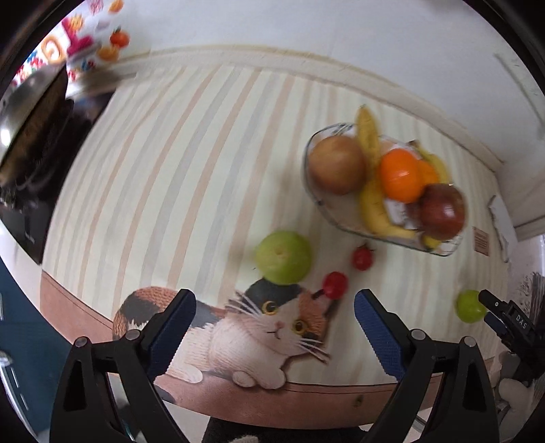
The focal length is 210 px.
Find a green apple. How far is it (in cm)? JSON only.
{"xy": [284, 253], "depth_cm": 17.7}
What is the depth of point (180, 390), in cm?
18.5
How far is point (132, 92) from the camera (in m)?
0.29
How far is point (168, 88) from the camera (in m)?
0.29
